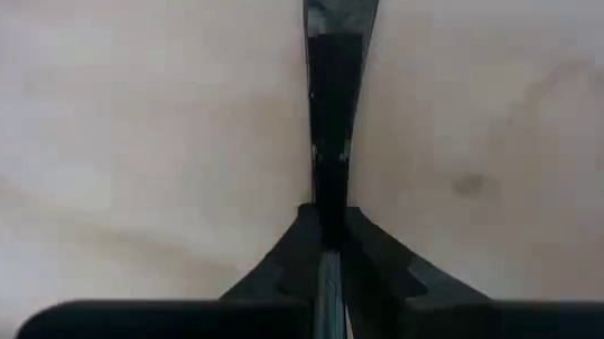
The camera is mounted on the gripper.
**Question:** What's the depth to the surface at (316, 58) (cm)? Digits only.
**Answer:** 9.1

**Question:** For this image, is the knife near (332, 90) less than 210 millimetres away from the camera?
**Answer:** Yes.

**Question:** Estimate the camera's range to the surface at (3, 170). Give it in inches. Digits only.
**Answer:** 4.4

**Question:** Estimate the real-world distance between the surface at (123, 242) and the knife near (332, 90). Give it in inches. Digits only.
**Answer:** 3.2

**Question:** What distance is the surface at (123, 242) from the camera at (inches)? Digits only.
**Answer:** 4.5

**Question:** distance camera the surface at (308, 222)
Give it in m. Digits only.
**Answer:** 0.094

